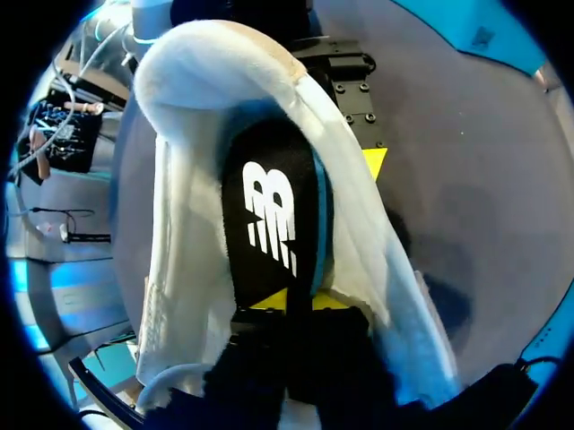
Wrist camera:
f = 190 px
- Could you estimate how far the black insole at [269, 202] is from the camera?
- 9.7 centimetres.
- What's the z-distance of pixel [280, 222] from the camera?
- 9.8 centimetres.
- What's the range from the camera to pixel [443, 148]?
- 10.9 centimetres.
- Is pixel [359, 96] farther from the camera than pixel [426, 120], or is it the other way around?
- Pixel [426, 120].
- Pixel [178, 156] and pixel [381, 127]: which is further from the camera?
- Pixel [381, 127].
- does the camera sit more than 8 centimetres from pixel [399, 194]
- Yes.
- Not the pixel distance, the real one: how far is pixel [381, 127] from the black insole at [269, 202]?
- 10.3 centimetres.
